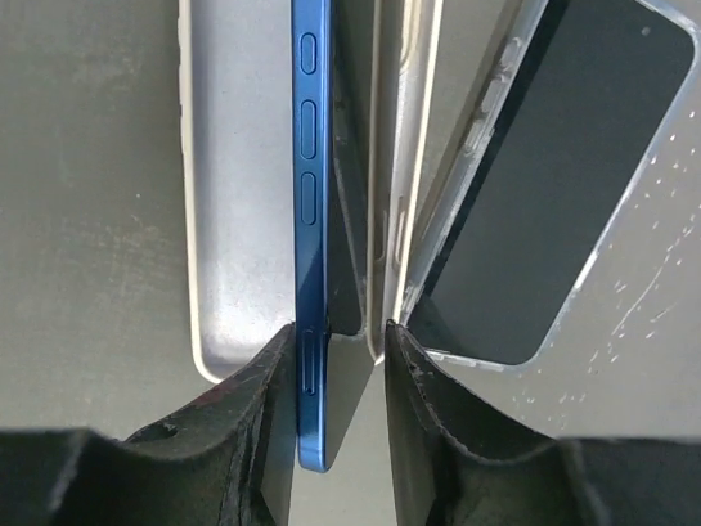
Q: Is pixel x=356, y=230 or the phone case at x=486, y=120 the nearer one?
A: Pixel x=356, y=230
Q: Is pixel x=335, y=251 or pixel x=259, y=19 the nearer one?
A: Pixel x=335, y=251
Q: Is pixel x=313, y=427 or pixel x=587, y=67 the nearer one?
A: Pixel x=313, y=427
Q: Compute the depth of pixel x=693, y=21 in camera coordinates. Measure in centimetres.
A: 19.1 cm
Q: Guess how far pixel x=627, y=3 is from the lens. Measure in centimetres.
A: 16.8 cm
